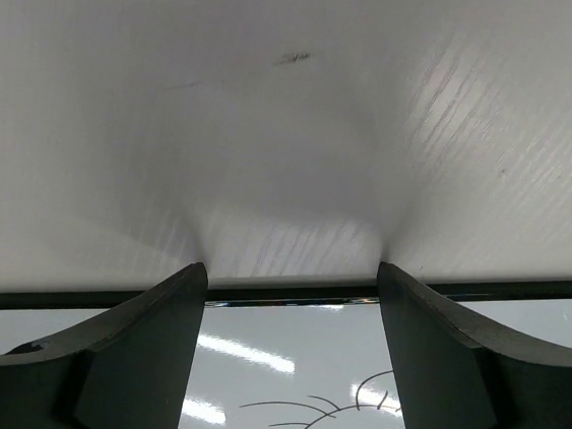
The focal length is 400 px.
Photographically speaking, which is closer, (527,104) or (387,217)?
(527,104)

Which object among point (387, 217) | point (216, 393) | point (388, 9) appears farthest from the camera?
point (216, 393)

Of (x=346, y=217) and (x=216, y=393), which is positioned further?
(x=216, y=393)

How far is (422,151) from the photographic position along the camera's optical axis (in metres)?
0.13

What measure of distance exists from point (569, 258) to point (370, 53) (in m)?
0.11

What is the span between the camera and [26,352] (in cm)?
6.8

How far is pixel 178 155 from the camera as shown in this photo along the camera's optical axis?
0.13m

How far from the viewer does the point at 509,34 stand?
0.347 feet

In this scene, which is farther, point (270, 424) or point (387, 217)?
point (270, 424)

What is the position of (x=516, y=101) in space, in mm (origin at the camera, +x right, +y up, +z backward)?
(68, 33, -115)

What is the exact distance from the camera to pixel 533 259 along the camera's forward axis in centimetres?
14.6

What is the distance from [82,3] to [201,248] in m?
0.09

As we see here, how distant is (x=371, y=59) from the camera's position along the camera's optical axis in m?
0.11

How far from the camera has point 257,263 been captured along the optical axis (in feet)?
0.51

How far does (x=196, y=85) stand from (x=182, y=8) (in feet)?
0.07

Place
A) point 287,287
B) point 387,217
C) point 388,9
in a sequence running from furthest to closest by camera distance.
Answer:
point 287,287 → point 387,217 → point 388,9

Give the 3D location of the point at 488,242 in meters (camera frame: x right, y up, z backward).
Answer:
(0.074, -0.010, -0.143)

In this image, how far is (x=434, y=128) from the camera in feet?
0.40

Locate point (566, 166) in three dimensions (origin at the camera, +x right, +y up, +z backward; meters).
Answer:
(0.090, 0.016, -0.125)

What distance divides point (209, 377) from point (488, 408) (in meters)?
0.16

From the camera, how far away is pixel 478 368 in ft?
0.21

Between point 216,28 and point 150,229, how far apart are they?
76 mm

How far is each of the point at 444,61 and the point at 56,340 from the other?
0.12 meters
